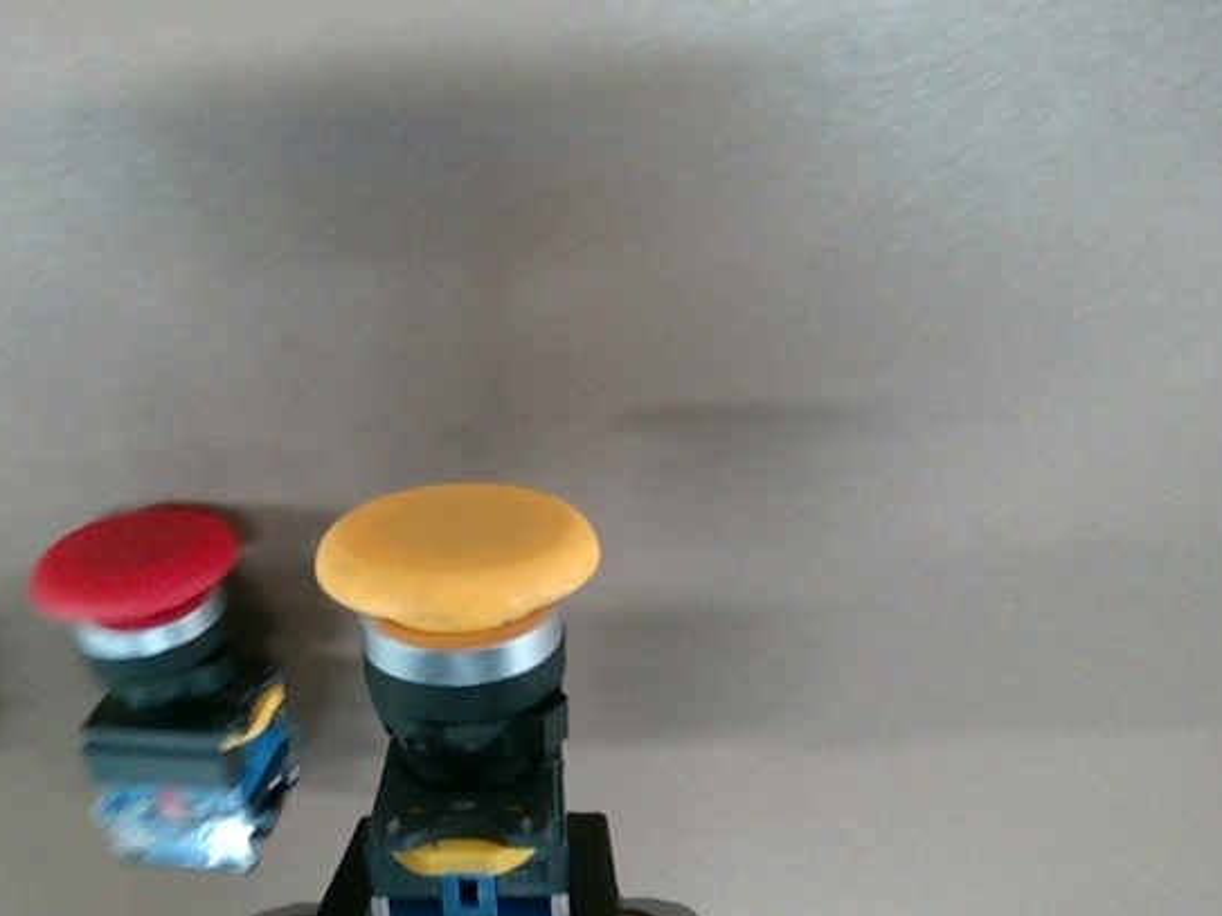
Prompt: Find which of the yellow button @ column 451, row 557 and the red-capped button @ column 131, row 572 lies farther from the camera.
Response: The red-capped button.

Prompt: Not the length, the width: how wide is the yellow button @ column 451, row 557 (cm)? Say it as you would aloud.
Response: Four centimetres.

Prompt: The yellow button @ column 451, row 557 is how far from the red-capped button @ column 131, row 572 (cm)? Say it as you would aloud.
Response: Eight centimetres.

